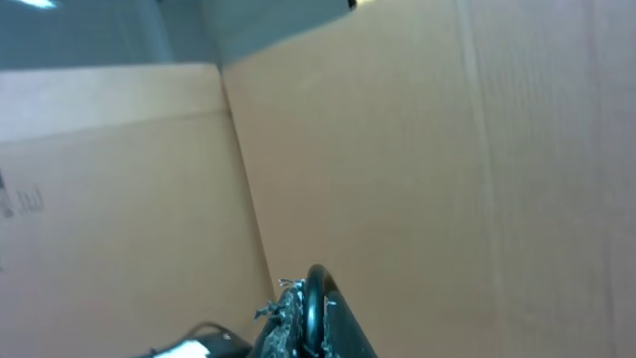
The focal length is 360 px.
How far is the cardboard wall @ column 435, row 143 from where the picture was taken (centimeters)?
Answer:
About 56.4cm
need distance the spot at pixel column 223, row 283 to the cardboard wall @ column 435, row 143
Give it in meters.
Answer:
About 0.784m
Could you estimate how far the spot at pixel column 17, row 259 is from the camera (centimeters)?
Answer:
About 76.5cm
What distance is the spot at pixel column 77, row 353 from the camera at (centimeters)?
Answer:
About 81.6cm
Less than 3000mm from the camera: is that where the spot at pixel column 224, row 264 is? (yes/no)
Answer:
Yes
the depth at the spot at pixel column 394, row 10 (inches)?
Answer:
About 21.6in
